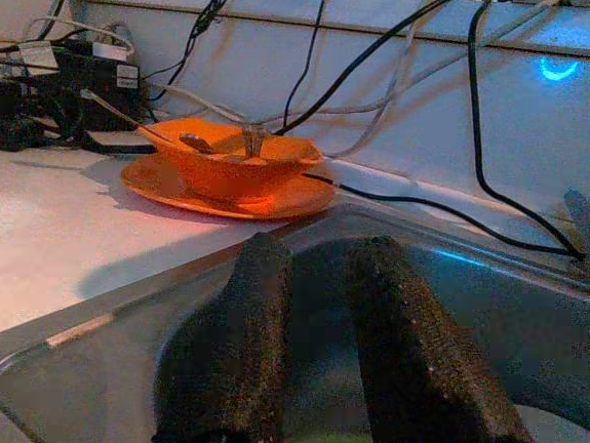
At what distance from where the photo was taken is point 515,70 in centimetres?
41.8

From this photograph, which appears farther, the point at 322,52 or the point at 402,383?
the point at 322,52

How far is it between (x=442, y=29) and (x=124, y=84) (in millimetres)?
481

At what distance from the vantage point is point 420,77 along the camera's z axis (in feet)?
1.500

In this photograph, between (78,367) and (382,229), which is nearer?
(78,367)

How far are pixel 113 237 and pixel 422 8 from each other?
14.88 inches

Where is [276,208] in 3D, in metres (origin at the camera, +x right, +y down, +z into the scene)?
(-0.019, -0.013, 0.414)

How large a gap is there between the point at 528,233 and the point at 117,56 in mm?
629

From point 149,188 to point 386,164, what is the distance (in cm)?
29.1

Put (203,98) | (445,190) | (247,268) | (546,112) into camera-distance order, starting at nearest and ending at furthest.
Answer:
(247,268)
(546,112)
(445,190)
(203,98)

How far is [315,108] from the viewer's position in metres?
0.510

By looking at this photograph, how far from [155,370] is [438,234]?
1.121 ft

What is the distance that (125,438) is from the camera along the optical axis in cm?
15.4

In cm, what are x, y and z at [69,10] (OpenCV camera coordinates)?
(-40.6, -37.9, 72.3)

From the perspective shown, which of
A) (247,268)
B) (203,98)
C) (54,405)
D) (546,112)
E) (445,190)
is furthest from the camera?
(203,98)

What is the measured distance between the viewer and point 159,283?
260 mm

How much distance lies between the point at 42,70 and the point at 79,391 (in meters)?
0.629

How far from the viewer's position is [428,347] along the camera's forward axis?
6.3 centimetres

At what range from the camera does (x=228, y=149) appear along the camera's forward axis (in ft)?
1.657

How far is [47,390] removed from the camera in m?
0.169

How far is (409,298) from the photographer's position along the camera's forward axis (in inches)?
2.84

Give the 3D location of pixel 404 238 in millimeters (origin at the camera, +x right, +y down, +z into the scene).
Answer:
(115, 17, 427)

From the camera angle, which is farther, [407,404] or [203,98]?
[203,98]
